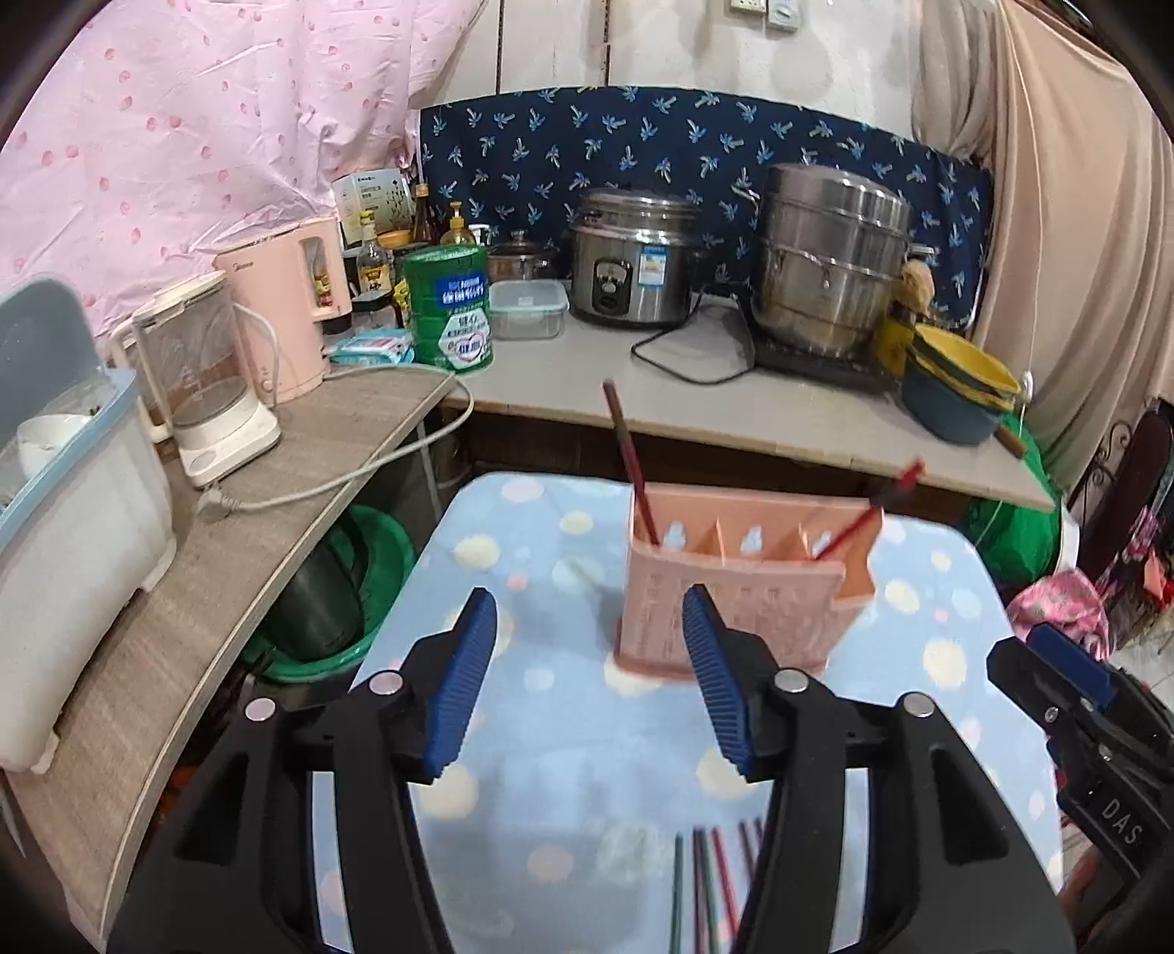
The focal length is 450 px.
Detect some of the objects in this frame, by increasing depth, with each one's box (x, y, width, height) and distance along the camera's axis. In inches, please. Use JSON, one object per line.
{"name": "pink plastic utensil holder", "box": [616, 484, 266, 194], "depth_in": 12.8}
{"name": "stainless steel steamer pot", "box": [737, 164, 175, 194], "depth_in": 22.1}
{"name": "green tin can", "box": [403, 245, 89, 128], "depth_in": 22.5}
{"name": "silver rice cooker", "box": [571, 189, 127, 140], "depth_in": 28.4}
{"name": "clear plastic container", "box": [489, 279, 80, 61], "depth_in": 28.8}

